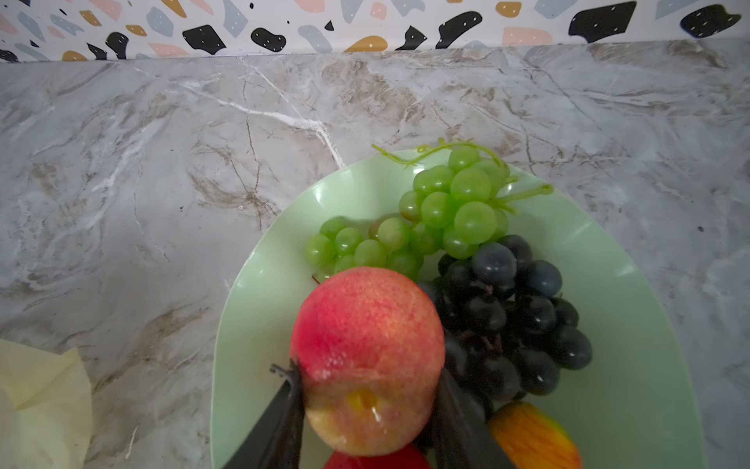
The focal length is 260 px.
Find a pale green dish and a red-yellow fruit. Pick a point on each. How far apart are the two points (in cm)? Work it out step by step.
Pale green dish: pixel (623, 404), depth ≈ 12.2 cm
Red-yellow fruit: pixel (368, 346), depth ≈ 7.9 cm
Offset across the image ≈ 12.6 cm
Depth offset = 12.2 - 7.9 = 4.3 cm
Straight-line distance = √(offset across the image² + depth offset²) = √(12.6² + 4.3²) = 13.3 cm
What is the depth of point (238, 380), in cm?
13.7
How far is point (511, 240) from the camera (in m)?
0.129
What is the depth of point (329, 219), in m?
0.181
